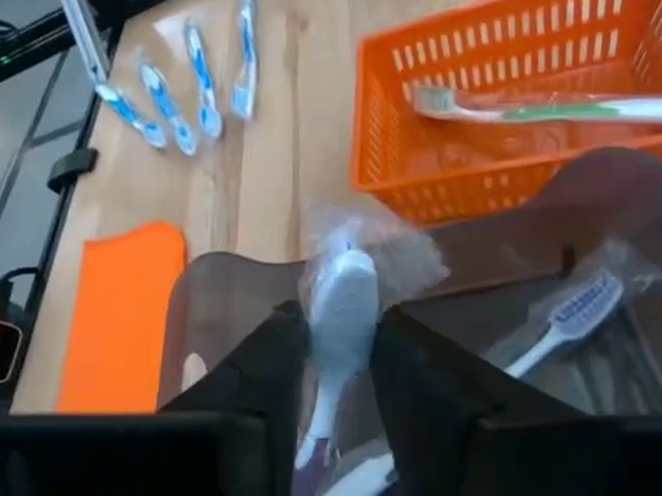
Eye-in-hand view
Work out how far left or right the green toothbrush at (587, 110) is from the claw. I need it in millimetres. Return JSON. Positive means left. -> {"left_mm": -121}
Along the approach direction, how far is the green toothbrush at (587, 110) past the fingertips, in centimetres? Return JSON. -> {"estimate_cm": 11}
